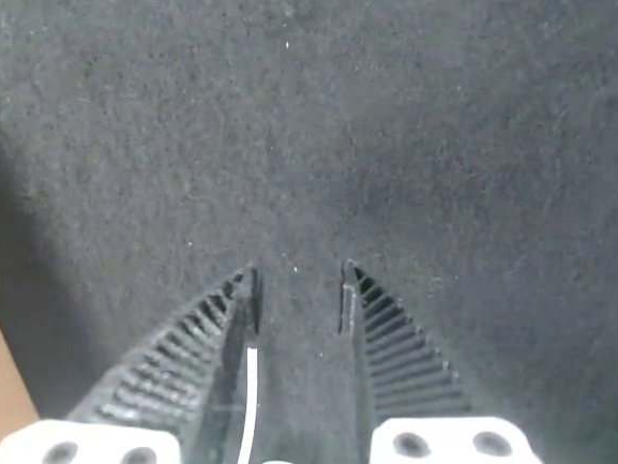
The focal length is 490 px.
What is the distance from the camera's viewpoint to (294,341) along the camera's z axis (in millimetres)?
171

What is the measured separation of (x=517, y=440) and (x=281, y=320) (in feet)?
0.337

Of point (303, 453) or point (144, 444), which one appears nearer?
point (144, 444)

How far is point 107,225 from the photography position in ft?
0.579

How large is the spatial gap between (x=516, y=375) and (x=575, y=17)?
0.396 feet

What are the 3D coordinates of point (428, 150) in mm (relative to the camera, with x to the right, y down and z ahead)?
(41, -28, 167)

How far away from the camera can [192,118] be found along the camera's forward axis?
17.4 centimetres

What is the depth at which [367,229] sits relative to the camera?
0.169m

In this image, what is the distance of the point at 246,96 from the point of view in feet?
0.565

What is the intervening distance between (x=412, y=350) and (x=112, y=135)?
0.134 m

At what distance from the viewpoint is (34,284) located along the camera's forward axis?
0.179 meters

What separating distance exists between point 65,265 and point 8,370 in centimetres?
4.3

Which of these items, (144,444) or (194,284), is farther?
(194,284)

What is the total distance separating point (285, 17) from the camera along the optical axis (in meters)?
0.171

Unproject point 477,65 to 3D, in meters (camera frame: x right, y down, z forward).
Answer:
(0.057, -0.056, 0.165)

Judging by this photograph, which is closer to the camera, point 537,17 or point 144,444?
point 144,444

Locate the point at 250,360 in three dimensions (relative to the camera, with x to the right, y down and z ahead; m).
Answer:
(-0.021, 0.045, 0.172)

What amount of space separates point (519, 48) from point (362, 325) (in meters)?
0.116

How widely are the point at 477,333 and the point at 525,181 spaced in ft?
0.176

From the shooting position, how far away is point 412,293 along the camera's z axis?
168mm

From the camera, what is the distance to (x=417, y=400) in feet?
0.290
